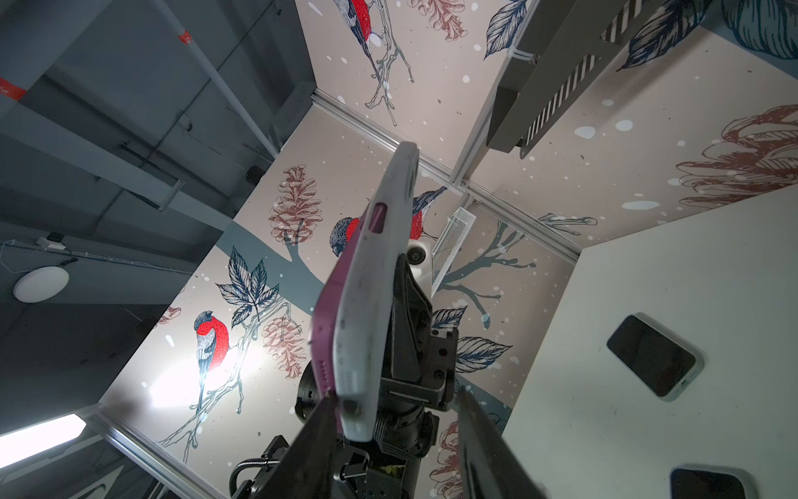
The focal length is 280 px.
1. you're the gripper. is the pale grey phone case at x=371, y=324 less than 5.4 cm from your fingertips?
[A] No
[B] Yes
[B] Yes
